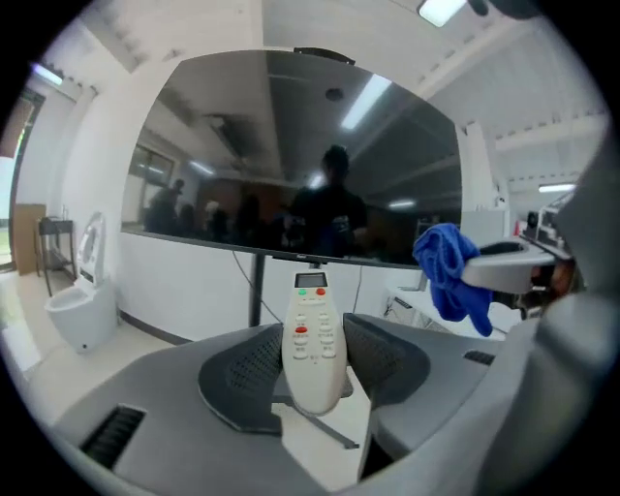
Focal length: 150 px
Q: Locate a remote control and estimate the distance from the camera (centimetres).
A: (312,340), 8 cm
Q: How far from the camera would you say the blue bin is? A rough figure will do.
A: I don't see any blue bin in this image.
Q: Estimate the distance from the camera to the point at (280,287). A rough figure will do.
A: That's 86 cm.
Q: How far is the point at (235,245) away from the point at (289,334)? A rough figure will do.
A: 29 cm
